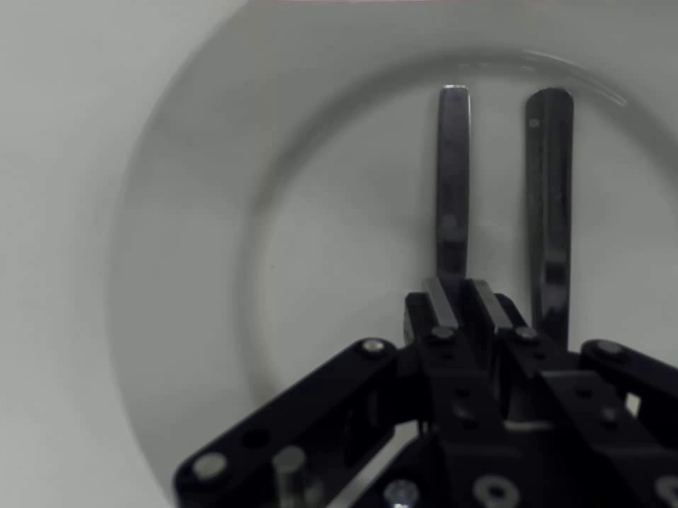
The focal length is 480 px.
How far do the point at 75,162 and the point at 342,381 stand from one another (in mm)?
146

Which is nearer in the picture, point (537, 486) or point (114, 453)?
point (537, 486)

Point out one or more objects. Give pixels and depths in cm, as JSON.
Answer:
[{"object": "fork", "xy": [549, 170], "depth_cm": 17.2}, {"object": "dark metal knife", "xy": [454, 162], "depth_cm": 17.5}]

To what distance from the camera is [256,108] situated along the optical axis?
182 mm

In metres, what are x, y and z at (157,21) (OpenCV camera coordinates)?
(-0.068, -0.088, 0.185)

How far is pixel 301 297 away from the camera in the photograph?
7.26 inches

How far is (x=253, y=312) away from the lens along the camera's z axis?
0.607ft

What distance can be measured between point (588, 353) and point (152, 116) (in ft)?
0.555

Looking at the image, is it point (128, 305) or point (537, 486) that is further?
point (128, 305)

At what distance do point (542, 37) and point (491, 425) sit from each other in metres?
0.153

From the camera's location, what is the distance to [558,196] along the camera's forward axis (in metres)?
0.171

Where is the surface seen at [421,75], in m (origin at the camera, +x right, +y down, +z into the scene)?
(0.031, -0.067, 0.180)

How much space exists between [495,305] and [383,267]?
0.050 m

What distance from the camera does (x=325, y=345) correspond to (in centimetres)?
18.6

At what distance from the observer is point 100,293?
0.193 metres

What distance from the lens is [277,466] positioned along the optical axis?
83 mm

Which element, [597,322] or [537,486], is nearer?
[537,486]

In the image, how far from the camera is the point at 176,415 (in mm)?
187
